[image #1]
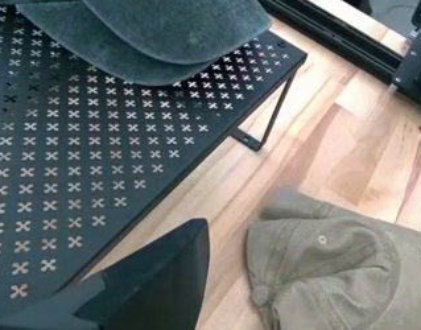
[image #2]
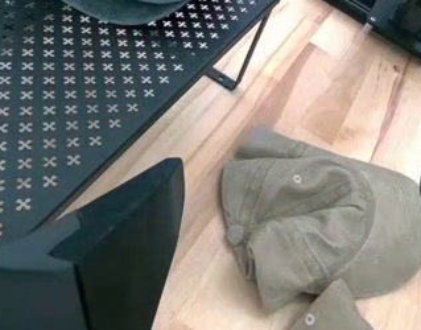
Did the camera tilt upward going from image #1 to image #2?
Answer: no
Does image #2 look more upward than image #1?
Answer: no
